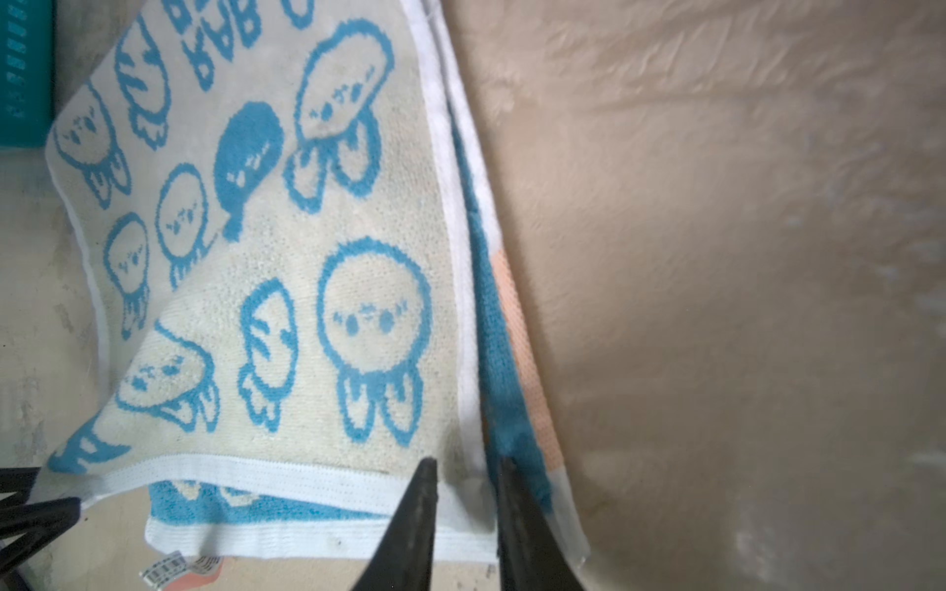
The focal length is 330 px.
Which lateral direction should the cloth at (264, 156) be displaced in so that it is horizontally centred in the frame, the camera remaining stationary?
Right
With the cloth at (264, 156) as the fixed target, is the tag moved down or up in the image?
Up
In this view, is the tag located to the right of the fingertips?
No
